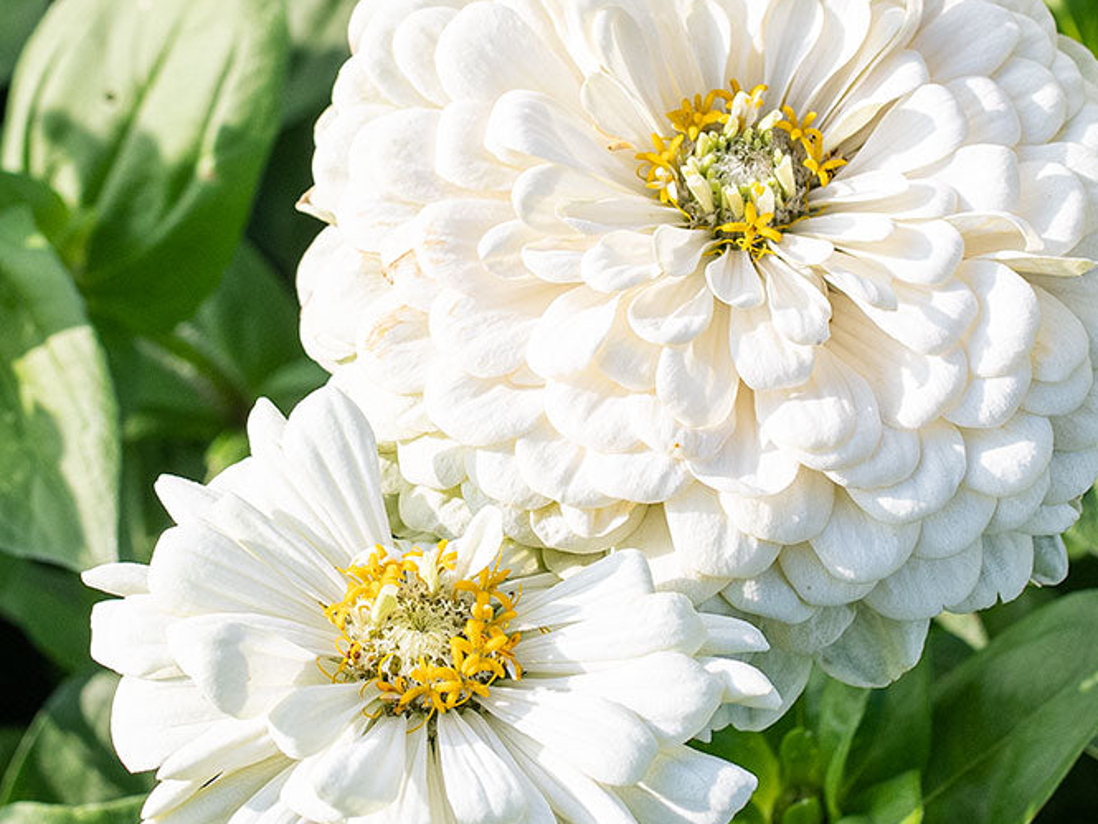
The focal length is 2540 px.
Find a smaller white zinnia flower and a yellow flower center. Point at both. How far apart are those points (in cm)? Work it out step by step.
Smaller white zinnia flower: at (408, 709), depth ≈ 28.5 cm
Yellow flower center: at (738, 165), depth ≈ 30.5 cm
Gap across the image ≈ 7.3 cm
Depth gap = 30.5 - 28.5 = 2.0 cm
Straight-line distance = √(gap across the image² + depth gap²) = √(7.3² + 2.0²) = 7.6 cm
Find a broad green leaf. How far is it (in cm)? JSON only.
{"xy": [1008, 752], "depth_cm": 33.6}
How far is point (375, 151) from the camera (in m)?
0.295
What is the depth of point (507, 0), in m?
0.298
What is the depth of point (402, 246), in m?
0.291
